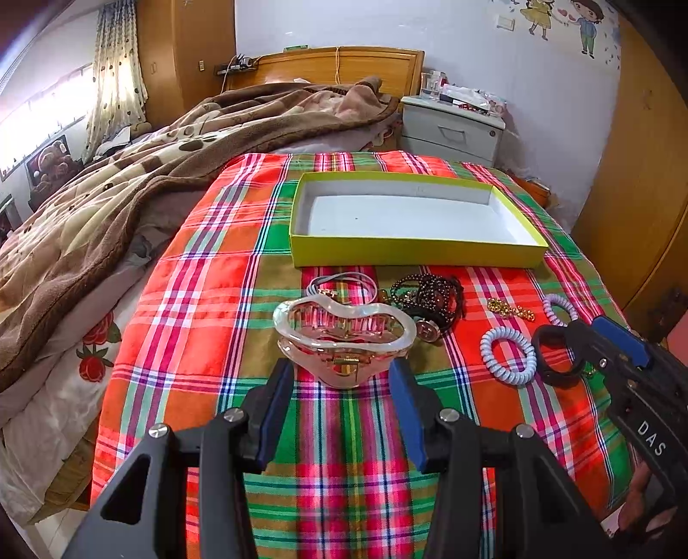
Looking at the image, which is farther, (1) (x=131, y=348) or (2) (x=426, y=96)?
(2) (x=426, y=96)

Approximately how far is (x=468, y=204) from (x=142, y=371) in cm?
42.5

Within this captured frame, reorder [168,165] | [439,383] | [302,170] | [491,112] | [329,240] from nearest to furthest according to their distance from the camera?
1. [439,383]
2. [329,240]
3. [302,170]
4. [168,165]
5. [491,112]

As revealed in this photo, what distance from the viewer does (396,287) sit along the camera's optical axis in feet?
0.722

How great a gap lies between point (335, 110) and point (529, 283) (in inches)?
40.00

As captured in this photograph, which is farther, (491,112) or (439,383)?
(491,112)

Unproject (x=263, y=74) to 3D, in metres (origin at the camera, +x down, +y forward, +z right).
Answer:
(-1.505, 1.273, -0.520)

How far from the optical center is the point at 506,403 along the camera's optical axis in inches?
5.93

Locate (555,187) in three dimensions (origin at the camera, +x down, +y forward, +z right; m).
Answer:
(-0.569, 0.958, 1.136)

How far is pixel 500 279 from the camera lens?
236mm

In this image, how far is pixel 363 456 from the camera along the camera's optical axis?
0.135 meters

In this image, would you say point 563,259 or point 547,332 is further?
point 563,259

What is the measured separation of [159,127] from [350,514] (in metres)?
2.576

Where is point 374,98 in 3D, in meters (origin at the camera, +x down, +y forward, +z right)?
(-0.743, 0.789, 0.130)

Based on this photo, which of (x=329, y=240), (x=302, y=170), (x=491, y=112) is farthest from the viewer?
(x=491, y=112)

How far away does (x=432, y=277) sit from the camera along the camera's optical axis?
21.8cm

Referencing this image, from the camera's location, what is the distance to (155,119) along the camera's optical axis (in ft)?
4.785

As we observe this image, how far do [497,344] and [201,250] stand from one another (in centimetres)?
30.1

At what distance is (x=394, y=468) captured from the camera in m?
0.129

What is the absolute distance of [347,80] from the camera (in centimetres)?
110.1

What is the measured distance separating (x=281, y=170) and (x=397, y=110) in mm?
759

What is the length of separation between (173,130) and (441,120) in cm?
107.2

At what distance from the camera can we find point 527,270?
24.7 centimetres
